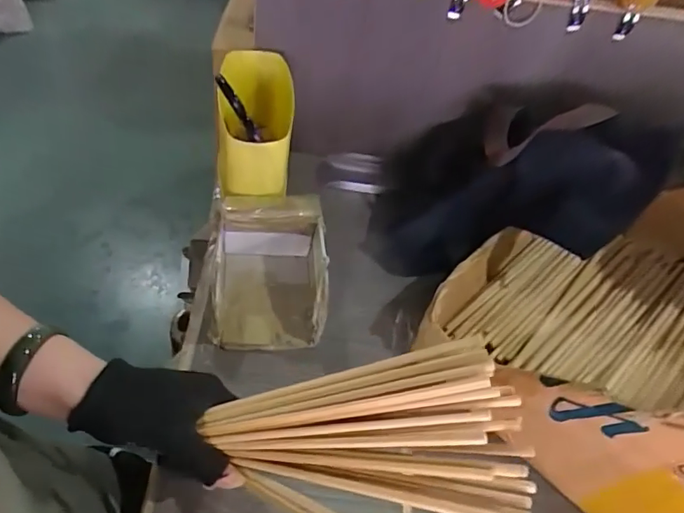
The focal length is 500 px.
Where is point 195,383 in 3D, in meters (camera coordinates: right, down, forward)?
(-0.108, 0.093, 0.346)

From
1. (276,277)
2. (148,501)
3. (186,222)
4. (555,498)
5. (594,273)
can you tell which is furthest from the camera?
(186,222)

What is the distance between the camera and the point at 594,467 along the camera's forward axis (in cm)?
38.6

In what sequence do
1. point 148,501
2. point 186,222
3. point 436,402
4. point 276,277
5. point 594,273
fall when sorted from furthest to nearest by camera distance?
point 186,222 → point 594,273 → point 276,277 → point 148,501 → point 436,402

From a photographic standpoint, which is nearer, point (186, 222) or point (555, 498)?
point (555, 498)

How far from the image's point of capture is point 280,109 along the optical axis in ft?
1.938

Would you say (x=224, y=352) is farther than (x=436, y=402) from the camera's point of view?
Yes

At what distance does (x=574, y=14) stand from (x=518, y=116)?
0.102 metres

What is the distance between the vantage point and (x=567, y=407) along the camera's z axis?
0.381 metres

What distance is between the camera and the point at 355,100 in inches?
30.40

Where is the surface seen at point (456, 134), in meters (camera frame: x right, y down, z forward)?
(0.121, -0.131, 0.610)

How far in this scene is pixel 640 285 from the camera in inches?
22.06

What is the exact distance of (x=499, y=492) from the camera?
0.279m

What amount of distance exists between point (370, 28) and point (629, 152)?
0.302m

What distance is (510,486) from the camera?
0.923 ft

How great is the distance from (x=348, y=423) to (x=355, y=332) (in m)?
0.186

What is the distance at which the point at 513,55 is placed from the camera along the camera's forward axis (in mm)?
619

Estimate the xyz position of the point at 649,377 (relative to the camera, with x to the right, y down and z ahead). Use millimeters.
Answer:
(256, 107, 457)

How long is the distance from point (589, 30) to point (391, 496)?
19.31 inches

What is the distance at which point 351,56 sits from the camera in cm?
68.5

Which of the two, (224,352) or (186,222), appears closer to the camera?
(224,352)

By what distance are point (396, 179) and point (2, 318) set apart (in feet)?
1.479

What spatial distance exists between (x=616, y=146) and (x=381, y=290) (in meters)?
0.261
